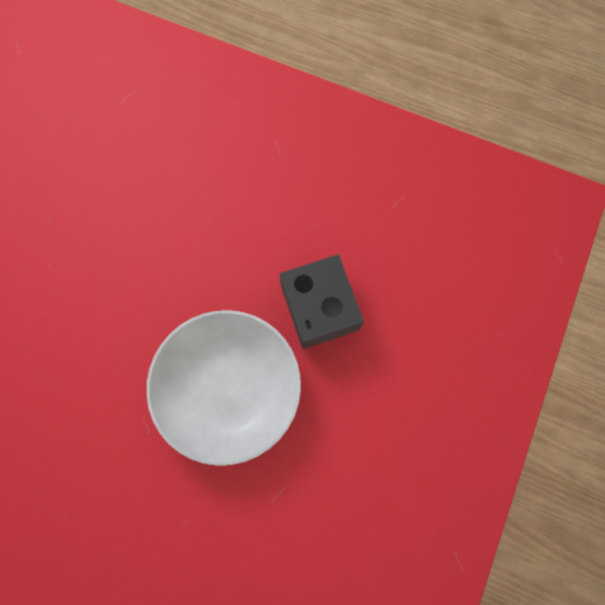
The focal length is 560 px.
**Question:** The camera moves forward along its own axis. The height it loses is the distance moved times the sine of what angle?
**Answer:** 77 deg.

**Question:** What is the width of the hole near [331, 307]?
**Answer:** 1 in.

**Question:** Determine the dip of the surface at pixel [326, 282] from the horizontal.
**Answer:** 0 deg.

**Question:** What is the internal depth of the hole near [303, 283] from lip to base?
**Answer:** 1 in.

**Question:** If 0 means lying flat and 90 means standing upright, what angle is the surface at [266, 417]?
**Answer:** 35 deg.

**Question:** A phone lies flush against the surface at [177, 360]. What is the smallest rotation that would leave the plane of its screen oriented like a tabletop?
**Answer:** 43 deg.

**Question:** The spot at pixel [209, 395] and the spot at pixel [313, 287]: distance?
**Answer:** 7 in.

